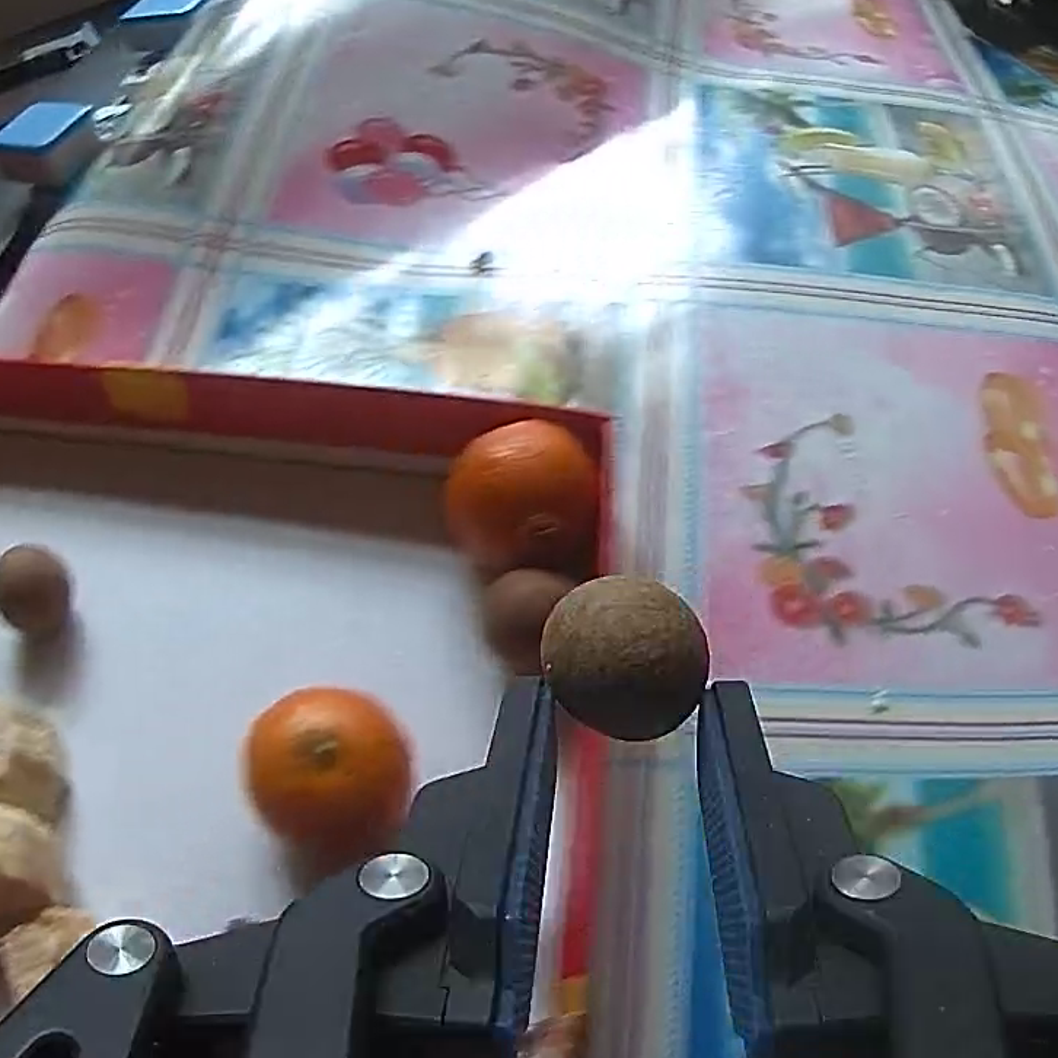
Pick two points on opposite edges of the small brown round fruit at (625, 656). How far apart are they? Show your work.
Real size ≈ 2.2 cm
Edges: (587, 723), (665, 586)
Size in pixels = √((665 - 587)² + (723 - 586)²) = 158 px
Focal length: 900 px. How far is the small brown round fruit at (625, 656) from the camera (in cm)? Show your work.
Distance = focal length × real size / size in pixels = 900 × 2.2 / 158 = 12.5 cm
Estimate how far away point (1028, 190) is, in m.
0.323
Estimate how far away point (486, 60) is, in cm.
32.2
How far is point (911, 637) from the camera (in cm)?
21.1
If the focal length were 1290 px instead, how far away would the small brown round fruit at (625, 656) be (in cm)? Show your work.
Distance = focal length × real size / size in pixels = 1290 × 2.2 / 158 = 18.0 cm
